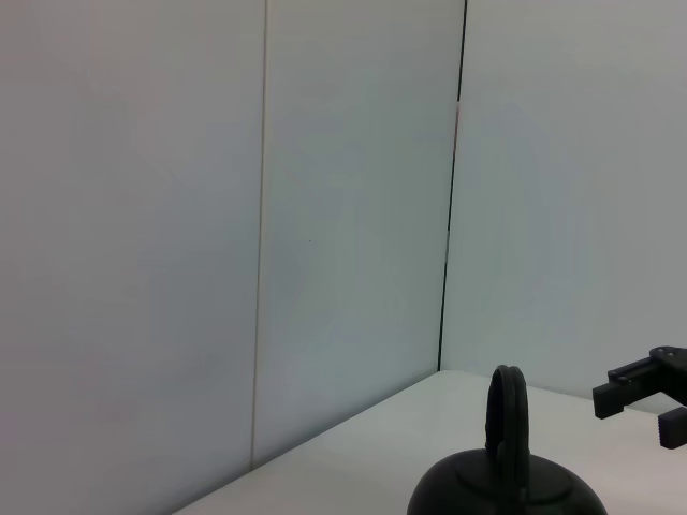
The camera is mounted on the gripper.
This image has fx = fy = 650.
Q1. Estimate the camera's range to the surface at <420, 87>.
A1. Roughly 0.809 m from the viewpoint.

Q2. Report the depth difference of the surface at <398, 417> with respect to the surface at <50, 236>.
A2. That's about 0.341 m.

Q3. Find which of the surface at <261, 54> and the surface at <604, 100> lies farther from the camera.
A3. The surface at <604, 100> is more distant.

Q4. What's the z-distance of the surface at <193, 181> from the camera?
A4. That's 0.525 m.

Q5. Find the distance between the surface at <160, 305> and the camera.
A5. I'd say 0.514 m.

